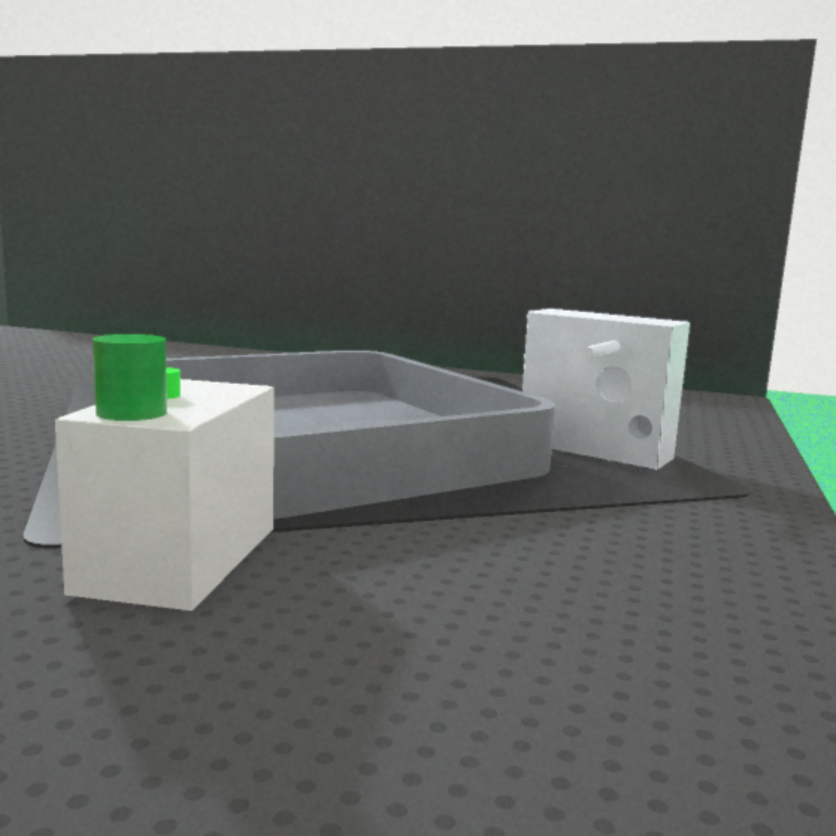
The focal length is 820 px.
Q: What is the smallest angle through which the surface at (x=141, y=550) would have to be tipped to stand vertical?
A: Around 0°
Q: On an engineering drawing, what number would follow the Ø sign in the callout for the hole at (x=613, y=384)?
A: Around 2.5 centimeters
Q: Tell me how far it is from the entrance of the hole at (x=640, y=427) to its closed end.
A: Around 1.7 centimeters
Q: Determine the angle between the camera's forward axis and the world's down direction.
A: Around 77°
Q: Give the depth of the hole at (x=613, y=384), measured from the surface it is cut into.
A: Around 0.5 centimeters
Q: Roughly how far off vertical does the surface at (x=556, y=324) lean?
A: Around 0°
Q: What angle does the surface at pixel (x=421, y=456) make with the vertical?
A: Around 0°
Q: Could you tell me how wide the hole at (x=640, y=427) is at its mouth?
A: Around 1.7 centimeters
